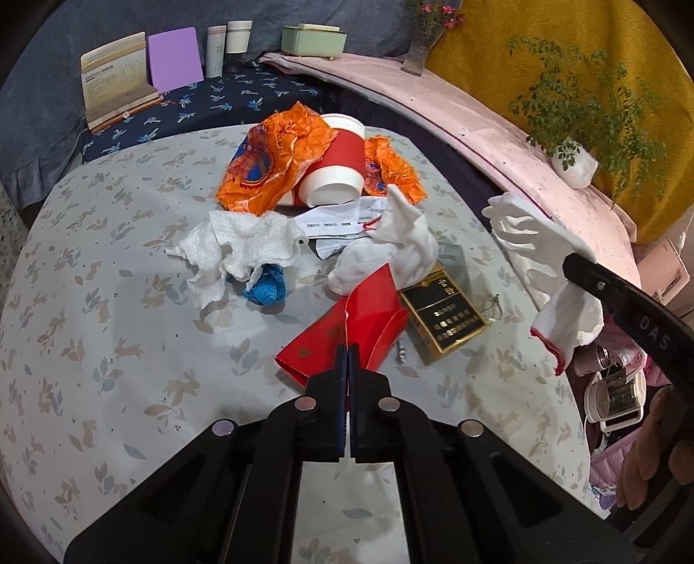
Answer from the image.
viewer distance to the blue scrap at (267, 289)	18.4 cm
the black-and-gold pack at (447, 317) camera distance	20.1 cm
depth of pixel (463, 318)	20.1 cm
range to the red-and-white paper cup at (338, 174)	20.6 cm
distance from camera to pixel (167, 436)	12.7 cm
